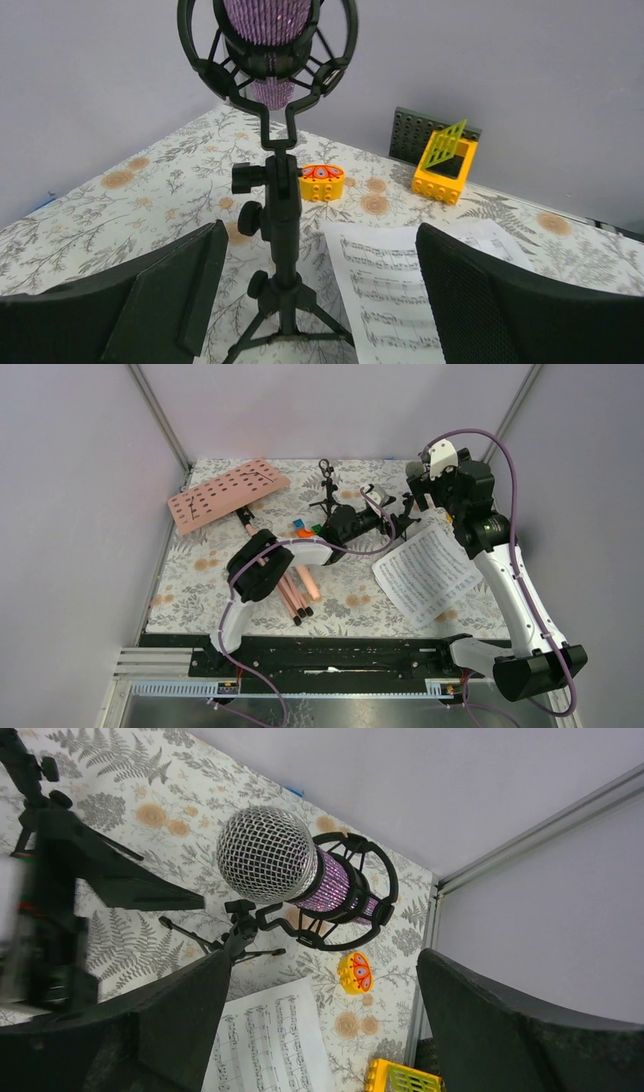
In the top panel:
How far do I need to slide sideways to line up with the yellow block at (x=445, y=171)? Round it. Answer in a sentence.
The left-right offset of the yellow block at (x=445, y=171) with respect to the end effector is 18 cm to the right.
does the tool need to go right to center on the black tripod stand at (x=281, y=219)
nope
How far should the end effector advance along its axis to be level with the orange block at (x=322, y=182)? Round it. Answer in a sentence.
Counting only the direction the gripper points, the orange block at (x=322, y=182) is ahead of the jaw tips by 19 cm.
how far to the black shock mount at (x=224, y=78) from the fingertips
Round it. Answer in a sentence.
From the end effector fingertips to the black shock mount at (x=224, y=78) it is 9 cm.
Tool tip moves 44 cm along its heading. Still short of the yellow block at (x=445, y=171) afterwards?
nope
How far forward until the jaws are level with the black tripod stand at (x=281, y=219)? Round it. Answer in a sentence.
The approach depth from the fingertips to the black tripod stand at (x=281, y=219) is about 2 cm.
